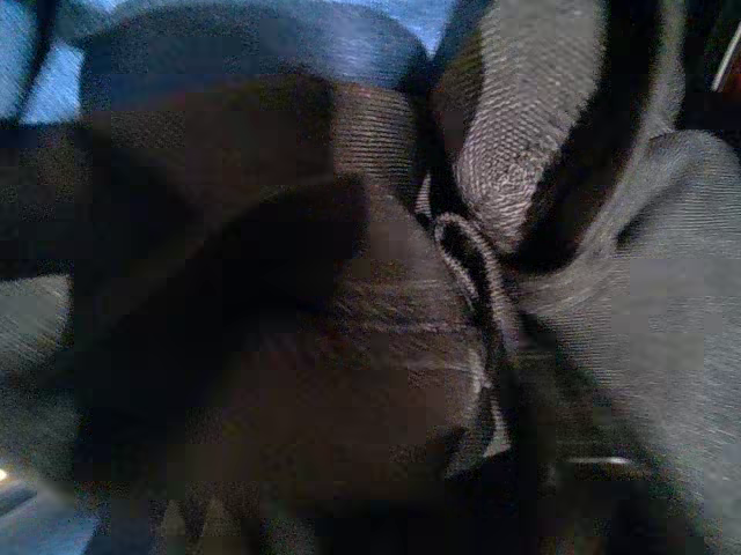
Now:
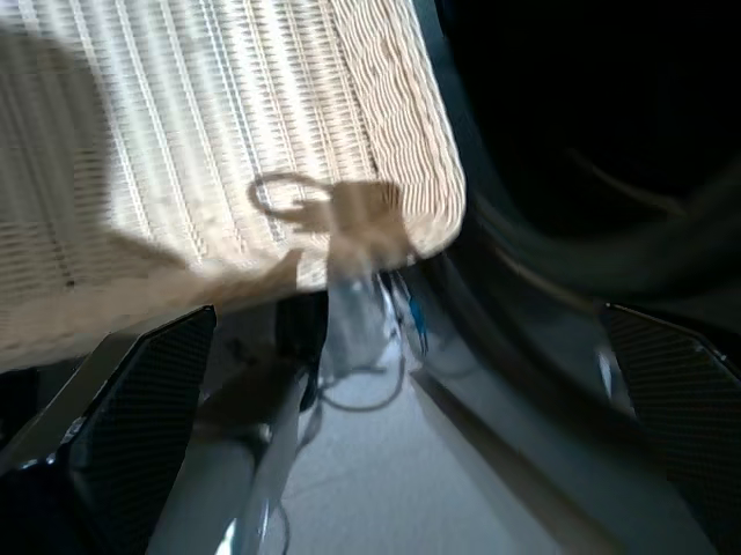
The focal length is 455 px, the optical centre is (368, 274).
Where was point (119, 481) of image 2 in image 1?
on the gripper
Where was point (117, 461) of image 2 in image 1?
on the gripper
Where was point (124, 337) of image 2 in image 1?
on the gripper
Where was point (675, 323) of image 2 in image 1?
on the gripper
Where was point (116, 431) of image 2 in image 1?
on the gripper
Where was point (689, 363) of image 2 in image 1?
on the gripper
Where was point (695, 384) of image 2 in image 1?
on the gripper
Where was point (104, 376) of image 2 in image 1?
on the gripper
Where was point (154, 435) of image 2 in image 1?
on the gripper
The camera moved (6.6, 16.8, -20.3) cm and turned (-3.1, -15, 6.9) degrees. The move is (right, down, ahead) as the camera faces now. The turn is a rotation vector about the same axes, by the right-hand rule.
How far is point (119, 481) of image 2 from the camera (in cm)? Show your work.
Match in image 1: it moves with the camera, so can't triangulate
Depth ≈ 7.2 cm
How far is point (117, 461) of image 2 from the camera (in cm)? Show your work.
Match in image 1: it moves with the camera, so can't triangulate
Depth ≈ 7.2 cm
